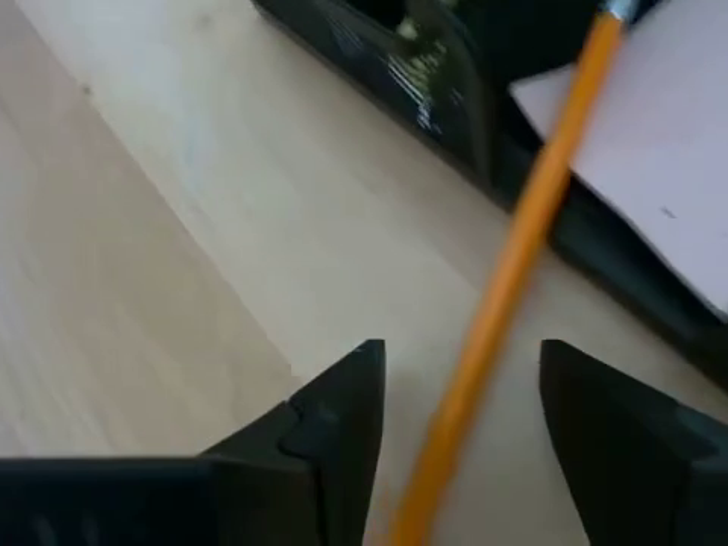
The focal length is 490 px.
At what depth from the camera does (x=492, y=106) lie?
0.11 metres

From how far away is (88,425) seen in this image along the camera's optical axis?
129mm

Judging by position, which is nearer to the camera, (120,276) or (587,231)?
(587,231)

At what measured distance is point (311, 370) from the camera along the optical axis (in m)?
0.12

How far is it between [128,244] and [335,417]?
10.5cm

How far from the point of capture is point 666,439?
57 mm

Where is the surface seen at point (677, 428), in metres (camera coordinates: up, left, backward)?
(-0.020, -0.041, -0.060)

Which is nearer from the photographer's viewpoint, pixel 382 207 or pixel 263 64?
pixel 382 207

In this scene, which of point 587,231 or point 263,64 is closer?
point 587,231

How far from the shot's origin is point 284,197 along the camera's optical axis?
0.14 metres

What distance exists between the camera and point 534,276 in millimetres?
113

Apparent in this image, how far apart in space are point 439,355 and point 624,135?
69 millimetres

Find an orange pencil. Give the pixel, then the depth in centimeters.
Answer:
[511,266], 10.7 centimeters

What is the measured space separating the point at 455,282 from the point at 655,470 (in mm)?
65

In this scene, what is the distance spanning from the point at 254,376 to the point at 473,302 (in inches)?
2.21

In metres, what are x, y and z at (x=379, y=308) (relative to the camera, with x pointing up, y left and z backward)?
(-0.009, -0.004, -0.120)

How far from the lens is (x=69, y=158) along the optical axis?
6.68 inches

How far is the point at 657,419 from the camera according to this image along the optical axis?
0.205 ft
